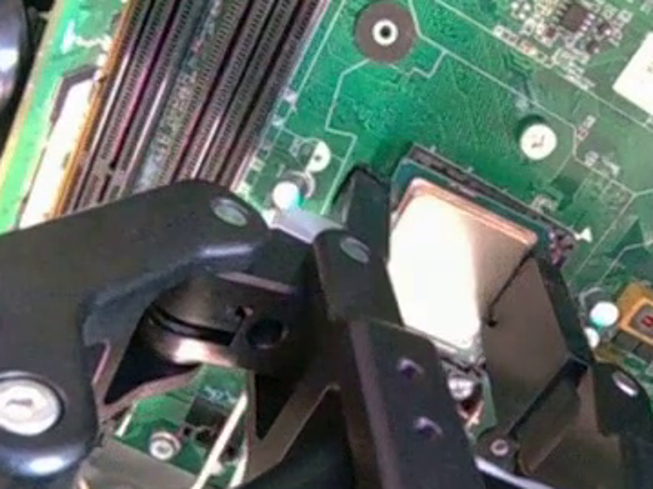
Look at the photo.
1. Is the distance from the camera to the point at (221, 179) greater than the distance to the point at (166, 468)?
no
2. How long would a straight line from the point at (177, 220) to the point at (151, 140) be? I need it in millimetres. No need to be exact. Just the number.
59
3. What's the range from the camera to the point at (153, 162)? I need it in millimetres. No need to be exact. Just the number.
158
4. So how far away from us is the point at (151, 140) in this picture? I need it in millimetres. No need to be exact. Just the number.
156
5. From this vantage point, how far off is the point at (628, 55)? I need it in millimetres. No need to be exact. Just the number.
143
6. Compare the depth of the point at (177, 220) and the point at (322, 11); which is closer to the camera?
point at (177, 220)
